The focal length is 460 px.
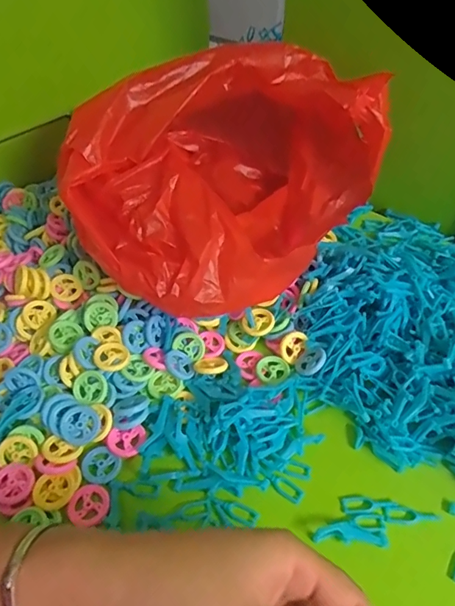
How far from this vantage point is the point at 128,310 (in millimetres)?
426

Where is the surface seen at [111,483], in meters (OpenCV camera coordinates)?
(-0.086, 0.134, 0.344)

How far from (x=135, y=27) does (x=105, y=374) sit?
1.423 feet

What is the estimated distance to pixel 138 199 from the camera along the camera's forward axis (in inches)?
15.12

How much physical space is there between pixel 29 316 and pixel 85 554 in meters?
0.26

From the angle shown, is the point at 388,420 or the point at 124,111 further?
the point at 124,111

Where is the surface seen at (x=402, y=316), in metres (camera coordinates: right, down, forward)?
(0.159, 0.012, 0.422)

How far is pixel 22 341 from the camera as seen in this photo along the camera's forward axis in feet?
1.41

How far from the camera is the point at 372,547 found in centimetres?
31.8

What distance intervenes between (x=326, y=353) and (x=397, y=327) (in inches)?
2.90

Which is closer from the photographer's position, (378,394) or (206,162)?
(378,394)

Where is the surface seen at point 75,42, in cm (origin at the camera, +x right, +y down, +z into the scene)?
(-15.4, -26.5, 47.2)

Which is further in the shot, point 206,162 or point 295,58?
point 206,162

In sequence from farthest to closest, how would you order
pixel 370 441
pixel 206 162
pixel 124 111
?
pixel 206 162 → pixel 124 111 → pixel 370 441

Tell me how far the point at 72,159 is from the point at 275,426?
0.919 feet

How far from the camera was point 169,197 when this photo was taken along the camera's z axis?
0.37 m

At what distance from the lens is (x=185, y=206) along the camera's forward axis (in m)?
0.37

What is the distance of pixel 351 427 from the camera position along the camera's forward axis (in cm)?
38.2

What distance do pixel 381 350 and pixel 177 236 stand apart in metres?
0.20

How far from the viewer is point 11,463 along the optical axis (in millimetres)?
350

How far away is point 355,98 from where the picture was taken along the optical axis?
0.39 metres

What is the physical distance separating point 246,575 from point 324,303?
0.26 m

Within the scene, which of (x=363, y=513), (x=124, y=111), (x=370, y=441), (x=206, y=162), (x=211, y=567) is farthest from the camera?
(x=206, y=162)
